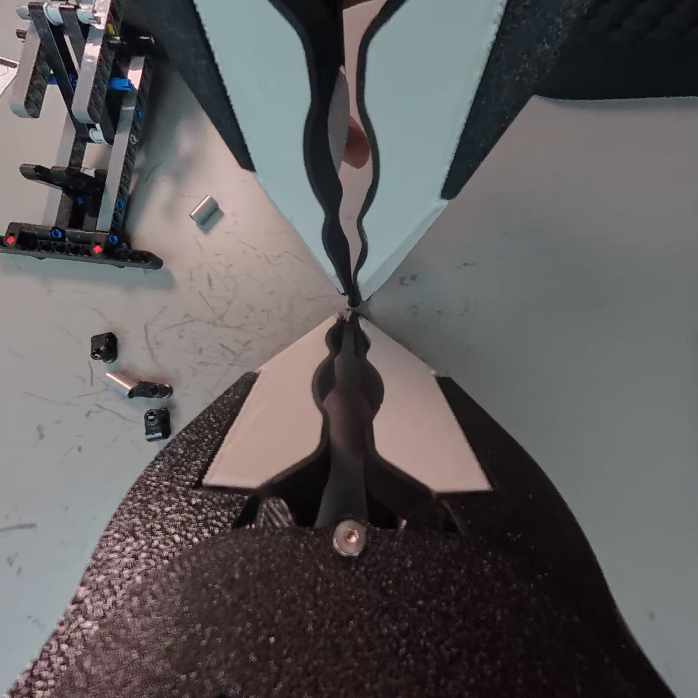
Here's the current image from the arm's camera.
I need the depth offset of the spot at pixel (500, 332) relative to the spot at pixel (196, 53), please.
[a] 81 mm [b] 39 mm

[a] 81 mm

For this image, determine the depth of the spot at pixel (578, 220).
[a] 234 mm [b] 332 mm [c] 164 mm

[c] 164 mm

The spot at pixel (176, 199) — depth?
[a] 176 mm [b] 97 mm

[a] 176 mm

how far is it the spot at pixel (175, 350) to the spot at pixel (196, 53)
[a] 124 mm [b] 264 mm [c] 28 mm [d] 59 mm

[a] 124 mm

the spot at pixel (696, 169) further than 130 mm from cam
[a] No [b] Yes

[b] Yes

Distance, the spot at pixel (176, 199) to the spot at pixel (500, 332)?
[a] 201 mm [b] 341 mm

[a] 201 mm

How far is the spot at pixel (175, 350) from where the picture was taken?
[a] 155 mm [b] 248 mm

[a] 155 mm

